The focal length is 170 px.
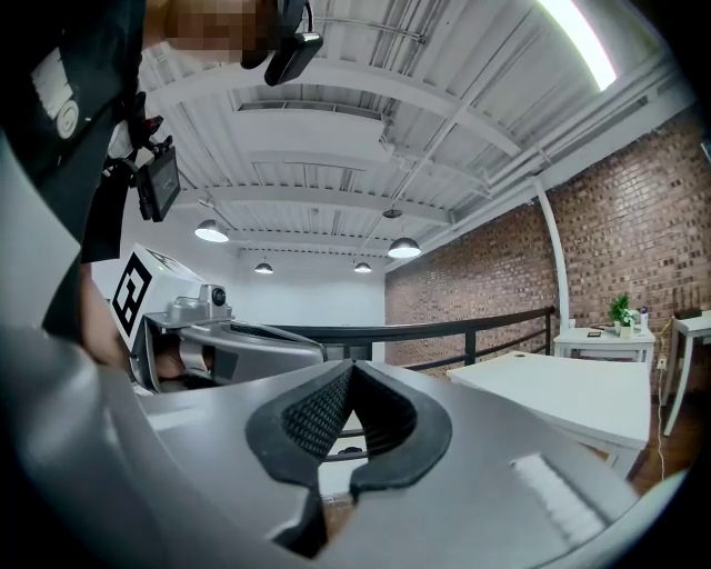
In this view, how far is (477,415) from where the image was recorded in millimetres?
49

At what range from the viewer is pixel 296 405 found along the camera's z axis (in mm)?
60

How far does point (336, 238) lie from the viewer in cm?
408.4

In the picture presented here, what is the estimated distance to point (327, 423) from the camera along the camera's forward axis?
2.95 inches

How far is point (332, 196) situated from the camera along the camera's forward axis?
104.21 inches

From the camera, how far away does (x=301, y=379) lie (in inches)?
3.12

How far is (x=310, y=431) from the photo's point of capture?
0.210ft

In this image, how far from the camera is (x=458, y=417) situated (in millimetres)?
50

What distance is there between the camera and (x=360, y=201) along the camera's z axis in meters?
2.713
